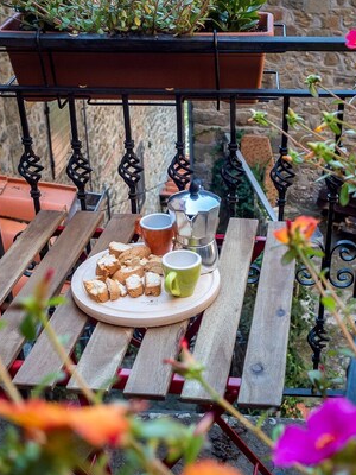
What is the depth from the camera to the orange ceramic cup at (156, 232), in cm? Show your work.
Edges: (158, 212), (158, 256)
True size parallel to the image plane ≈ 11.6 cm
Size in the image = 256 − 212 = 44 px
Focal length ≈ 700 px
Distance = focal length × true size ÷ size in the image = 700 × 11.6 ÷ 44 = 184.5 cm
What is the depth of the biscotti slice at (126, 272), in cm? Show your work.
Edges: (112, 278), (144, 266)
True size parallel to the image plane ≈ 8.4 cm
Size in the image = √((144 − 112)² + (278 − 266)²) = 34 px
Distance = focal length × true size ÷ size in the image = 700 × 8.4 ÷ 34 = 172.9 cm
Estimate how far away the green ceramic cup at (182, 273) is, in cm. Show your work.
Edges: (182, 249), (182, 298)
True size parallel to the image plane ≈ 11.5 cm
Size in the image = 298 − 249 = 49 px
Distance = focal length × true size ÷ size in the image = 700 × 11.5 ÷ 49 = 164.3 cm
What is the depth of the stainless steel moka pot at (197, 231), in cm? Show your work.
Edges: (209, 191), (205, 270)
True size parallel to the image plane ≈ 21.2 cm
Size in the image = √((209 − 205)² + (270 − 191)²) = 79 px
Distance = focal length × true size ÷ size in the image = 700 × 21.2 ÷ 79 = 187.8 cm
